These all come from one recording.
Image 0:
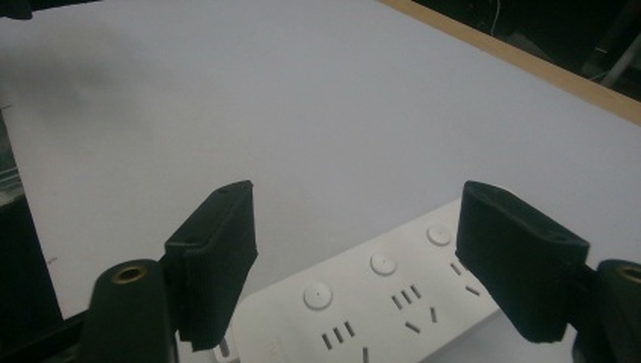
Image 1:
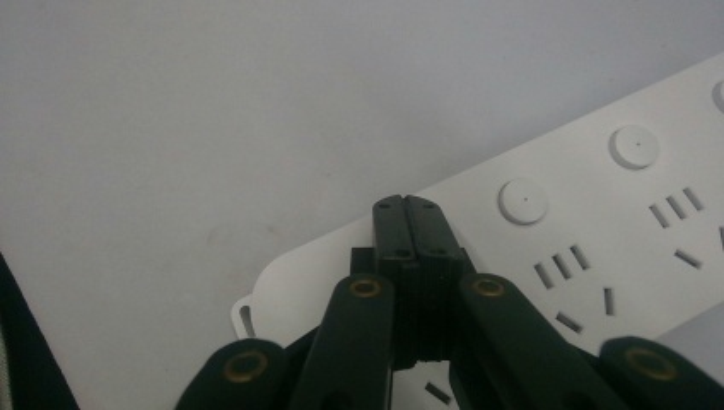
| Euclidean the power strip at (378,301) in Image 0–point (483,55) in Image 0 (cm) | 40.1 |
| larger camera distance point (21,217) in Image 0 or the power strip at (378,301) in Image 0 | point (21,217) in Image 0 |
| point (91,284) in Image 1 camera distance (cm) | 13.7 |
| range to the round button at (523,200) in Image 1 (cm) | 11.4 |
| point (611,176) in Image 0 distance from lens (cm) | 29.8 |
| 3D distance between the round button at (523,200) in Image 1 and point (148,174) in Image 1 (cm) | 14.1 |
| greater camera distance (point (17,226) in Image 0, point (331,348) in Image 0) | point (17,226) in Image 0 |
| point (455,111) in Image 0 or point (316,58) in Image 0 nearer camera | point (455,111) in Image 0 |
